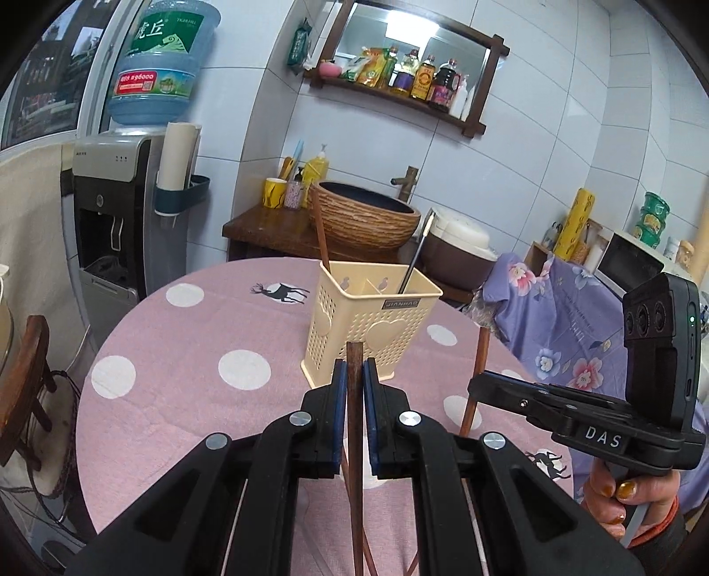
Operator: depth of the black chopstick @ 409,272
Robot: 14.0 in.
Operator: Estimate, in the real 3D scene, the distance from the brown chopstick @ 354,443 to the cream perforated utensil holder @ 372,323.
Robot: 7.3 in.
Operator: How far away does point 492,262 sit from the point where this was shot?
Robot: 28.5 in.
Operator: what's the real distance the pink dotted tablecloth @ 186,346 to the black chopstick @ 409,272
Robot: 12.6 in.
Operator: What's the depth of the pink dotted tablecloth @ 186,346 in this frame?
Robot: 12.4 in.
Operator: How far apart are point 320,74 and the basin @ 367,217 in real space, point to point?
Robot: 25.6 in.
